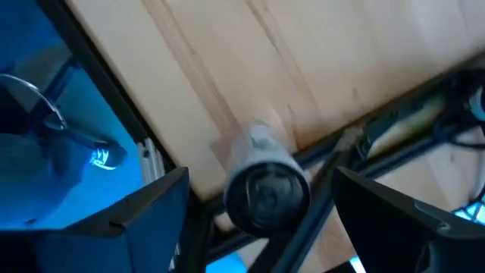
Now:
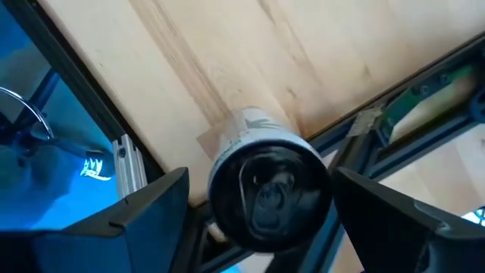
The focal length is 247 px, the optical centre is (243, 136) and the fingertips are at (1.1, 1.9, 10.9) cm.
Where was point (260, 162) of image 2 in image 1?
[263, 178]
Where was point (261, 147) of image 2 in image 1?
[264, 168]
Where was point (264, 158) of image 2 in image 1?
[266, 176]
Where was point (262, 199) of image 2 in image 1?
[262, 200]
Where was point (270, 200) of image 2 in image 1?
[267, 201]
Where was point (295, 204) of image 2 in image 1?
[285, 203]
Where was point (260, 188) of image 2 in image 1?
[260, 193]
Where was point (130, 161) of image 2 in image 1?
[153, 161]
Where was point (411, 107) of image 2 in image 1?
[387, 127]
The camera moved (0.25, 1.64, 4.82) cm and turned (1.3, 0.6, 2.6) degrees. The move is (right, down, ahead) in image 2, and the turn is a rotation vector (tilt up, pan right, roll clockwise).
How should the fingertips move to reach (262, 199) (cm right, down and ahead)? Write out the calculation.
In image 1: (262, 200)
Lens distortion: small
Without the rotation = (262, 200) rotated by (-1.3, -0.6, -2.6) degrees = (263, 205)
Parallax in y = 205 - 199 = 6 px, too small to triangulate
Estimated depth ≈ 11.3 cm
Right of the camera = (x - centre x) · depth / focal length = (262 - 243) · 11.3 / 247 = 0.9 cm
Down from the camera = (y - centre y) · depth / focal length = (199 - 136) · 11.3 / 247 = 2.9 cm
Offset = (right, down, depth) - fingertips = (0.9, 2.9, 11.3) - (1.1, 1.9, 10.9) = (-0.2, 1.0, 0.4) cm
Would closing now pinch that exact spot? maybe
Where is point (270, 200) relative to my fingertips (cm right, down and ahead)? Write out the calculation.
In image 1: (267, 201)
Lens distortion: small
Without the rotation = (267, 201) rotated by (-1.3, -0.6, -2.6) degrees = (268, 206)
Parallax in y = 206 - 200 = 6 px, too small to triangulate
Estimated depth ≈ 11.3 cm
Right of the camera = (x - centre x) · depth / focal length = (270 - 243) · 11.3 / 247 = 1.2 cm
Down from the camera = (y - centre y) · depth / focal length = (200 - 136) · 11.3 / 247 = 2.9 cm
Offset = (right, down, depth) - fingertips = (1.2, 2.9, 11.3) - (1.1, 1.9, 10.9) = (0.1, 1.0, 0.4) cm
Would closing now pinch that exact spot? maybe
